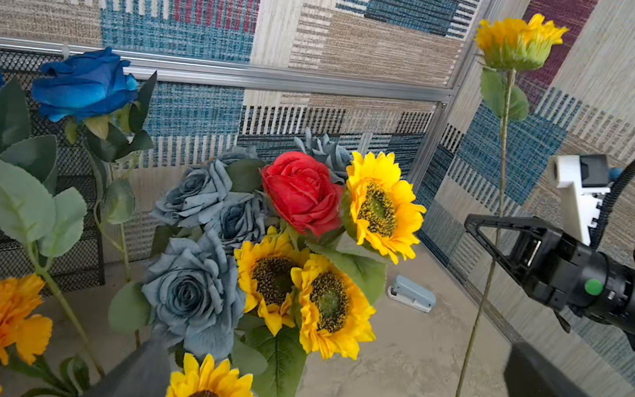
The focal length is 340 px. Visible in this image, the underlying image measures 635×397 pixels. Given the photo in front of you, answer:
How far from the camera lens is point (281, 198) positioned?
29.3 centimetres

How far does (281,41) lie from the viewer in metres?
0.594

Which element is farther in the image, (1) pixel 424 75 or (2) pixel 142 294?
(1) pixel 424 75

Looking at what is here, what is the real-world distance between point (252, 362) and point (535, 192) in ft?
2.361

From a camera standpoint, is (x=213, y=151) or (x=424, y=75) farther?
(x=424, y=75)

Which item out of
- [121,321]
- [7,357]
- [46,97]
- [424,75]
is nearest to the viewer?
[7,357]

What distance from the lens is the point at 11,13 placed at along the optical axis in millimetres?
421

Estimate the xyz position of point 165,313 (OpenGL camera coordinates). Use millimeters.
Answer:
(-121, -85, -295)

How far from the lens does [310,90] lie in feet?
2.118

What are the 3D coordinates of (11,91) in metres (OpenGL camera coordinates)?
(-0.199, 0.067, -0.235)

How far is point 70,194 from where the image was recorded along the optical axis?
0.244 metres

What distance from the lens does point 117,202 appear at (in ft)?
0.978

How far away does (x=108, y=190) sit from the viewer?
301mm

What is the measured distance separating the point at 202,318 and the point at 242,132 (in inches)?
17.67

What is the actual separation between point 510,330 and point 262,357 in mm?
732

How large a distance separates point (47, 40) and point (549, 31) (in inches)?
23.29

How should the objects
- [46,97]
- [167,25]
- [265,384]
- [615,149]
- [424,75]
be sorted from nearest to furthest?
[46,97] < [265,384] < [167,25] < [615,149] < [424,75]

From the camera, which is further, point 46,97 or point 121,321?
point 121,321

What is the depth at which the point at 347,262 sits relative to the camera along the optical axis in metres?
0.273

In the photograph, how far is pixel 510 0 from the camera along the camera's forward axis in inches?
28.46

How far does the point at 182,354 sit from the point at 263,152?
47.6 cm

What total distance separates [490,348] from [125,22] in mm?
887

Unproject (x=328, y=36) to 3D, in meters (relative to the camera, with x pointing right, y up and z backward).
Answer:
(0.021, 0.294, -0.629)
